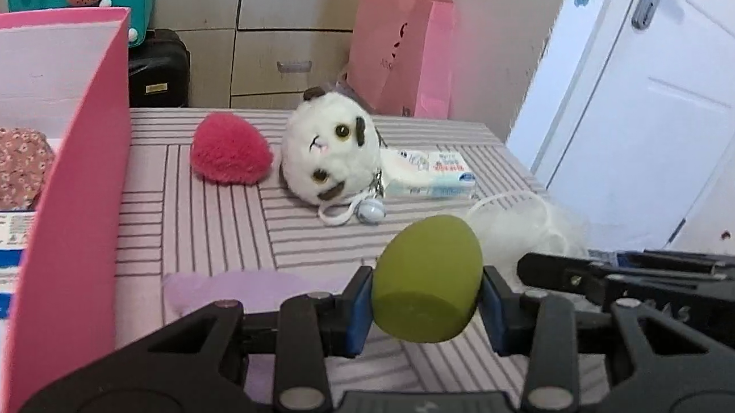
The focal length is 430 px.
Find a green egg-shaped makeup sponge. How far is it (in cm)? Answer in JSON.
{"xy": [426, 278], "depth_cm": 13.2}
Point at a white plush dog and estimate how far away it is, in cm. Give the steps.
Location: (332, 148)
Opposite edges: (318, 205), (346, 96)
Apparent size = √((346 - 318)² + (205 - 96)²) = 113 px
Actual size ≈ 7.6 cm
Depth = focal length · actual size / apparent size = 430 · 7.6 / 113 = 28.9 cm
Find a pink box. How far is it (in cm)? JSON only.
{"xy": [73, 71], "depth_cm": 22.5}
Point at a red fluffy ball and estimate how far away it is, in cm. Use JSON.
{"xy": [231, 151], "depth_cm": 27.3}
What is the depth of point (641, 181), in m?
0.973
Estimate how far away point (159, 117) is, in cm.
32.3
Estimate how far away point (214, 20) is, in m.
0.896
